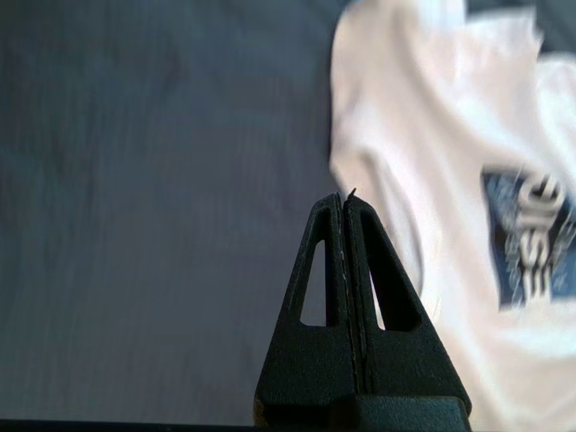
From where the picture was taken, the surface at x=435, y=205 is about 328 mm away.
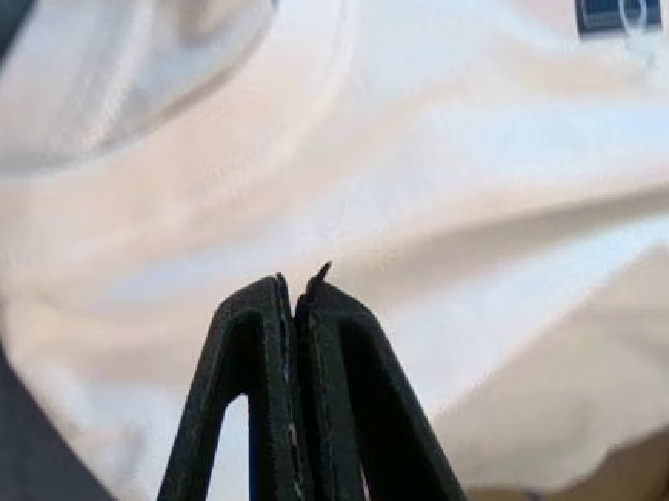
From where the picture was taken, the surface at x=446, y=214 is about 278 mm away.
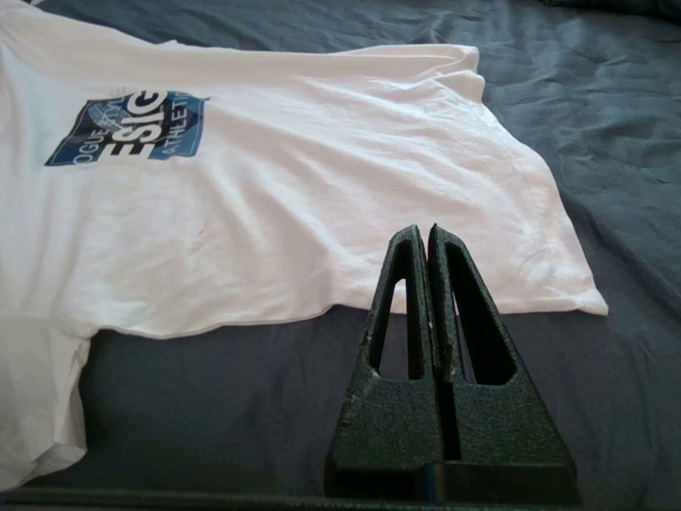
From where the picture was taken, the surface at x=385, y=80 is about 505 mm away.
